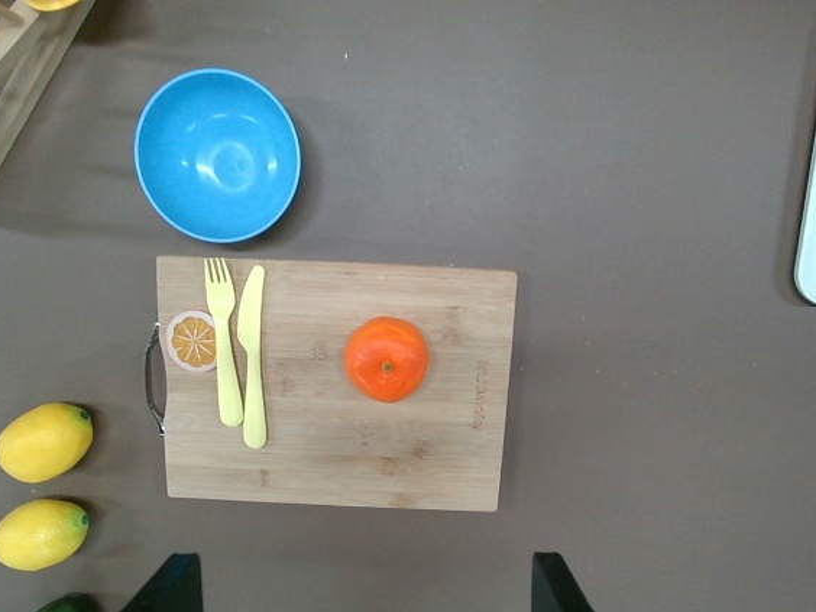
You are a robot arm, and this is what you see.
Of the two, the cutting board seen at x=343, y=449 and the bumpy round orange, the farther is the cutting board.
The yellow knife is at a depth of 20.3 in.
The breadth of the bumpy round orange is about 2.8 in.
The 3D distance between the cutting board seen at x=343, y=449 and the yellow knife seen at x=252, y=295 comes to 6.7 in.
